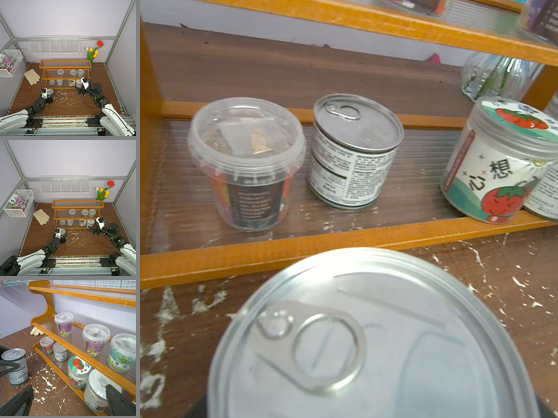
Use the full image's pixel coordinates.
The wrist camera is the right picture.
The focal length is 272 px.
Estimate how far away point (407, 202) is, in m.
0.291
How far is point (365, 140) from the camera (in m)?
0.209
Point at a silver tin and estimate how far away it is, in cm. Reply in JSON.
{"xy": [356, 148], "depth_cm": 20.2}
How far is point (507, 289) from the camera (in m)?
0.252
